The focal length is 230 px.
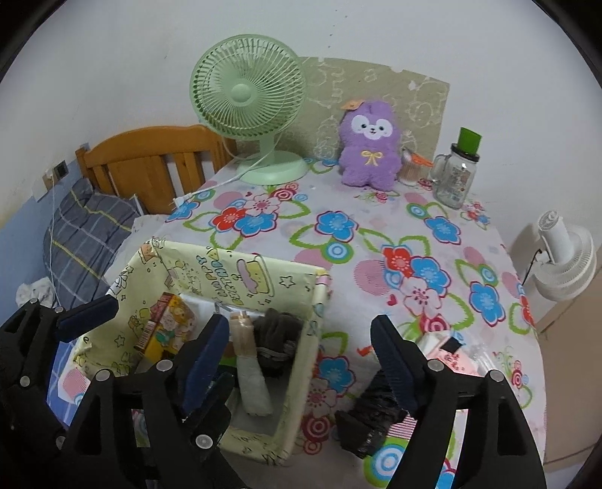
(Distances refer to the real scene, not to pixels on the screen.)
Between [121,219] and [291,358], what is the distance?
2.946 feet

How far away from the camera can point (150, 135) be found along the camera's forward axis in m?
0.59

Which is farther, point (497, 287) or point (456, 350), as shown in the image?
point (497, 287)

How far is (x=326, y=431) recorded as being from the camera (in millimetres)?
178

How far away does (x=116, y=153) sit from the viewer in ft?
2.17

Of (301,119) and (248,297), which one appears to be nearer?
(248,297)

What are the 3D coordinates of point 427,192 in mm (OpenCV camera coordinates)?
(314, -160, 491)

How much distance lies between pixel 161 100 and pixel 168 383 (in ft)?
2.71

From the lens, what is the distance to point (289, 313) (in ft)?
0.71

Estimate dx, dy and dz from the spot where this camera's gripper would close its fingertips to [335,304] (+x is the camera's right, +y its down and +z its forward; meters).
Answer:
(0.044, 0.021, 0.153)

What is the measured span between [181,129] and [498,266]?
2.901ft

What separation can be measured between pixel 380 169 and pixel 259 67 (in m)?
0.32

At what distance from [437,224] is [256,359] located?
41.0cm

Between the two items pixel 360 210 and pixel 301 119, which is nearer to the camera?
pixel 360 210

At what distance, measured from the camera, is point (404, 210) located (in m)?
0.43

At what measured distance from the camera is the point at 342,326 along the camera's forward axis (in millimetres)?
260

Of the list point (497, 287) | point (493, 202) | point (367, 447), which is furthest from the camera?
point (493, 202)

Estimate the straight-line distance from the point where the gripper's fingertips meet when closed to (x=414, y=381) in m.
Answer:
0.07

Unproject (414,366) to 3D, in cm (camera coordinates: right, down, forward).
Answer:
(4.2, 4.0, 7.1)

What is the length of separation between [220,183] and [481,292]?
0.57m

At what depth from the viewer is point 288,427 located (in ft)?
0.35

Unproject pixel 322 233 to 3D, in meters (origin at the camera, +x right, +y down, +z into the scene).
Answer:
(0.038, -0.041, 0.376)

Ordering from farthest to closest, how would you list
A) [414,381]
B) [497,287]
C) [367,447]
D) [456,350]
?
[497,287] → [456,350] → [367,447] → [414,381]

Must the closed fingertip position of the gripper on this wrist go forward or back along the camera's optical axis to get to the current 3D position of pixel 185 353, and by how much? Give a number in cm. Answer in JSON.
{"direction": "back", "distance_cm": 5.1}

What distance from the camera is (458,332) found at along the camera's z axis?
240 millimetres

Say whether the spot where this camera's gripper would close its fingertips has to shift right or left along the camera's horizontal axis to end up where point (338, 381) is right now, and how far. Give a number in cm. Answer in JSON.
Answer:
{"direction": "right", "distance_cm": 3.9}

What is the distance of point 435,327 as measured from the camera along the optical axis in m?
0.25
